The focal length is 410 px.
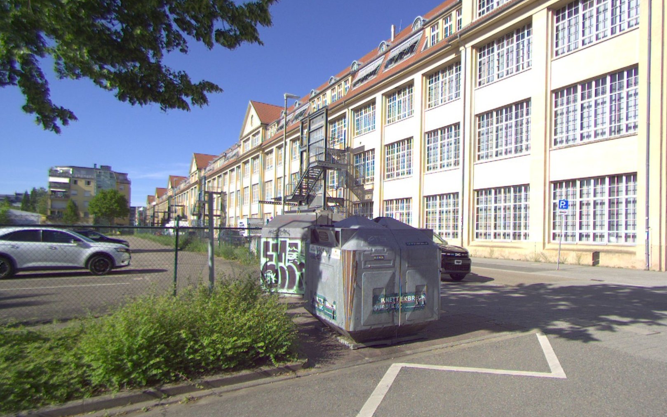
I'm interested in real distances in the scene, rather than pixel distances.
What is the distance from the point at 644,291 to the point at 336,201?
126 ft

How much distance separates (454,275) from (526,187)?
13924 millimetres

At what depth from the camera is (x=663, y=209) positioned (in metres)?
18.4

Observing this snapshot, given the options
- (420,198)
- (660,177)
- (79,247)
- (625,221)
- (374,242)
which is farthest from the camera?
(420,198)

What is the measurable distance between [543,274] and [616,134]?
35.5 feet

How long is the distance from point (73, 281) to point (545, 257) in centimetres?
2273

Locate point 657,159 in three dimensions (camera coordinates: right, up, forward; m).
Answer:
(15.43, 2.25, 18.49)

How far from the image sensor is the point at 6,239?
13.6 metres

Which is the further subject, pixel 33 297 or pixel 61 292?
pixel 61 292

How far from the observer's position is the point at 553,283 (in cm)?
1194

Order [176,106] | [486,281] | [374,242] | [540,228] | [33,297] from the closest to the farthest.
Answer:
1. [176,106]
2. [374,242]
3. [33,297]
4. [486,281]
5. [540,228]

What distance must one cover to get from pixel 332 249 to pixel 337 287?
0.47m

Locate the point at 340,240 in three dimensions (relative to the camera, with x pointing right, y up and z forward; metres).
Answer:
(0.10, -0.39, 5.14)

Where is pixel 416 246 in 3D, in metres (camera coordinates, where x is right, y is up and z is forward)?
(1.11, -0.49, 5.37)

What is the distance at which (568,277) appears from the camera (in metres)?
13.6

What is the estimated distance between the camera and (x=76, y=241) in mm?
14455

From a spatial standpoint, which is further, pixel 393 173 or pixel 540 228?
pixel 393 173

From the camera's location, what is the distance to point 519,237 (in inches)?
999

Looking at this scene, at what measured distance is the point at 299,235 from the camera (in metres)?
8.95

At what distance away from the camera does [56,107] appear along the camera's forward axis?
4942 millimetres

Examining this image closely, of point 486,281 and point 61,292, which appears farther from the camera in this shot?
point 486,281

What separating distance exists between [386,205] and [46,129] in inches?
1425

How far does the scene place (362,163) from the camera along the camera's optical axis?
4377cm
